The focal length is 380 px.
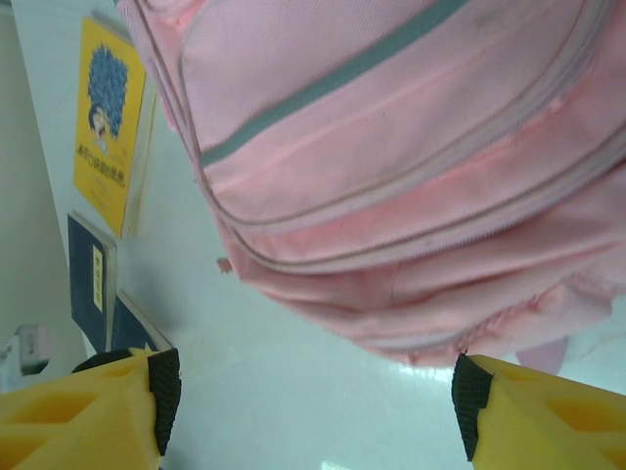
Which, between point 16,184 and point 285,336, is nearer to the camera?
point 285,336

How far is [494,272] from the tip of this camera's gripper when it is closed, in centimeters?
8.9

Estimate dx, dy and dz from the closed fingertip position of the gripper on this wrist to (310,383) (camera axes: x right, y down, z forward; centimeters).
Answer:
(-0.1, 9.0, 22.4)

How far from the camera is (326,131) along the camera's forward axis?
0.18 m

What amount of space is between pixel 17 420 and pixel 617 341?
231 millimetres

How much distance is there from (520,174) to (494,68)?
38mm

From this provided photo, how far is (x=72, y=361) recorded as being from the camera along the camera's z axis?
2.149 feet

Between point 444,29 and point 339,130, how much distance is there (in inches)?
2.27

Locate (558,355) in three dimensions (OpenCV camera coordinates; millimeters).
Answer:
(129, 64, 197)

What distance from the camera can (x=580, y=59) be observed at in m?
0.11

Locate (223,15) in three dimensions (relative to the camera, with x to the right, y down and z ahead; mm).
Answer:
(-47, -120, 209)

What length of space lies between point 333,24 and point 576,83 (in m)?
0.10

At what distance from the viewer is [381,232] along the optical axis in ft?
0.56

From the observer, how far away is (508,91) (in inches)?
4.98

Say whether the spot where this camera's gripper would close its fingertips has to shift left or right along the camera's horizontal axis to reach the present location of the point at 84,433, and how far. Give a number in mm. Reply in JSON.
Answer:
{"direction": "left", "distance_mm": 36}

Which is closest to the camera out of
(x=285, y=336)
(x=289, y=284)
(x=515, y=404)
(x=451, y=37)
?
(x=515, y=404)

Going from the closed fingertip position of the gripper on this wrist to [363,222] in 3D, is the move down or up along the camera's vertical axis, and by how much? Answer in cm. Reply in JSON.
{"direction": "up", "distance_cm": 3.9}

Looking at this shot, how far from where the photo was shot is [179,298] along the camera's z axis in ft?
1.38

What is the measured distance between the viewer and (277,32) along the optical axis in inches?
7.36

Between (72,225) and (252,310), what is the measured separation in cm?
36.9

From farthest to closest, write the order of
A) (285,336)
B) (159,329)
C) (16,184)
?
(16,184) > (159,329) > (285,336)

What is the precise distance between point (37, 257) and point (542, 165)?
0.72 meters

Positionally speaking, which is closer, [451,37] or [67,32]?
[451,37]

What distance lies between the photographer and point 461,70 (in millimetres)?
140

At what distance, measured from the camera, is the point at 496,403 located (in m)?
0.07

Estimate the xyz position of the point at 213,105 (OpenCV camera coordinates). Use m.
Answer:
(-0.056, -0.075, 0.224)

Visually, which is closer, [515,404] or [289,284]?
[515,404]
